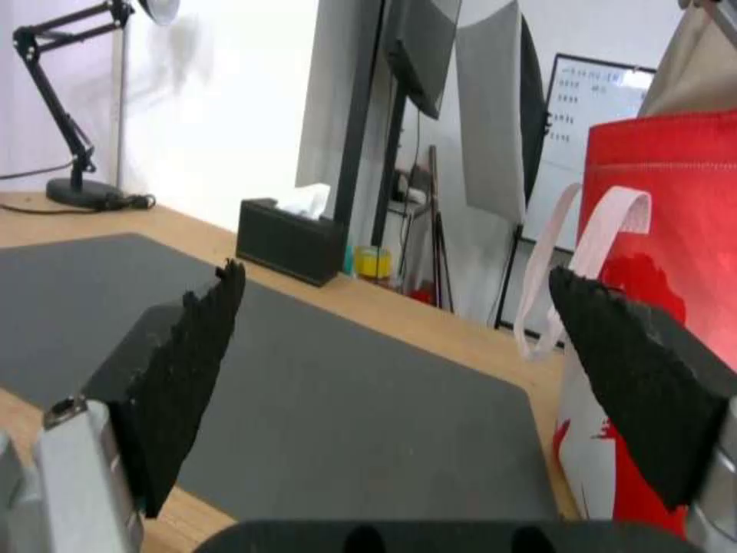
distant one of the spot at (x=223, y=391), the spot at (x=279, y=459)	the spot at (x=223, y=391)
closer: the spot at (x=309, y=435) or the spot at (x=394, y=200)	the spot at (x=309, y=435)
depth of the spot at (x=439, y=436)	0.441 m
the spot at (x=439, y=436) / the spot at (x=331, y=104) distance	0.772 m
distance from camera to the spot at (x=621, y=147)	0.284 m
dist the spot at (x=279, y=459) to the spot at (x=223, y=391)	0.104 m
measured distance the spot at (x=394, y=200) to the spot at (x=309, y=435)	1.862 m
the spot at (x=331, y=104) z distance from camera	1.002 m
